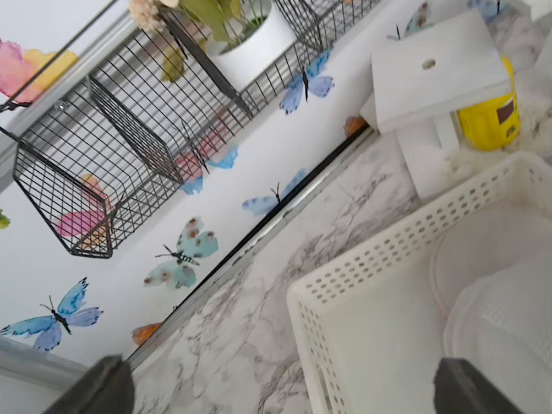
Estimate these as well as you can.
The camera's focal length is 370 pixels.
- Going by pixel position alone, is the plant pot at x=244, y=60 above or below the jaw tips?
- In the picture, the plant pot at x=244, y=60 is above the jaw tips.
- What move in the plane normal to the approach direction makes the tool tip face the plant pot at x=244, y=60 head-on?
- Correction is 36 millimetres left and 6 millimetres up.
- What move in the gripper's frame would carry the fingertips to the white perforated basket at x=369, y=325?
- Move the gripper 116 millimetres right, 305 millimetres down and 281 millimetres forward.
